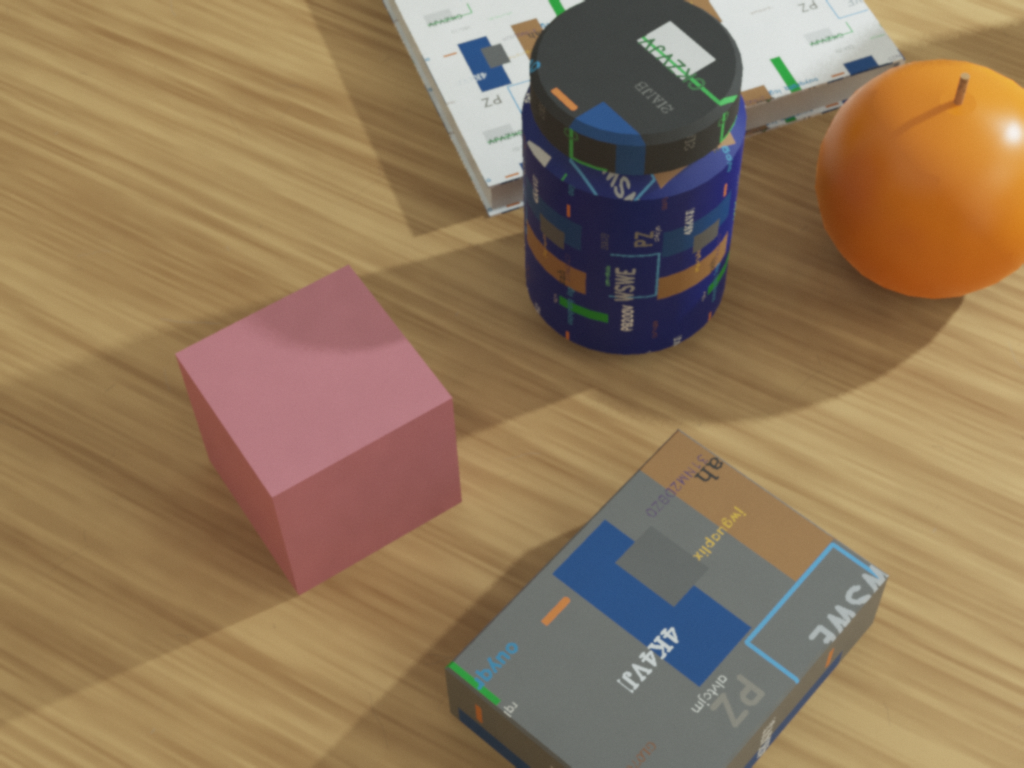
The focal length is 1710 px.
Can you tell if the jar @ <631, 171> is more than 11 inches away from the camera?
Yep.
Is the spot at <424, 340> nearer the camera than the box @ <667, 627>, or is it the reverse?
That would be the box @ <667, 627>.
Could you work out the distance between the spot at <424, 340> and the block @ <324, 426>? In inches, please.
I get 3.3 inches.
Estimate the camera's range to the block @ <324, 426>. In inches, please.
Approximately 16.9 inches.
